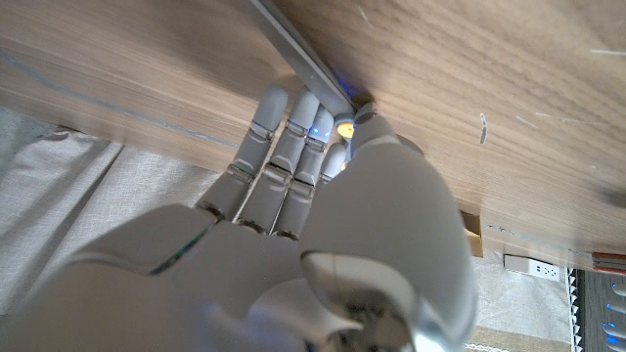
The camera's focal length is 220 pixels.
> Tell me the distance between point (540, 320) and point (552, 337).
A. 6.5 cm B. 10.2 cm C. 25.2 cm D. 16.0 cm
A. 6.5 cm
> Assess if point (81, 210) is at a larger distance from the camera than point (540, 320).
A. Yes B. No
B. No
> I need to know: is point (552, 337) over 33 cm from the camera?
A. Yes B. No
A. Yes
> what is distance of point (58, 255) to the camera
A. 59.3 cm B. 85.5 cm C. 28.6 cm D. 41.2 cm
D. 41.2 cm
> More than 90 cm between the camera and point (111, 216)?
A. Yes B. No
B. No
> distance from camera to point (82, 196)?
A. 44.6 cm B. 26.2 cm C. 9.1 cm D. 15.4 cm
A. 44.6 cm
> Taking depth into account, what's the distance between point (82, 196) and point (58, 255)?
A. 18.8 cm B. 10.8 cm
B. 10.8 cm
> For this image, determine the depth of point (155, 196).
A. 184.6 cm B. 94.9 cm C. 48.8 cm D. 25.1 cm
C. 48.8 cm
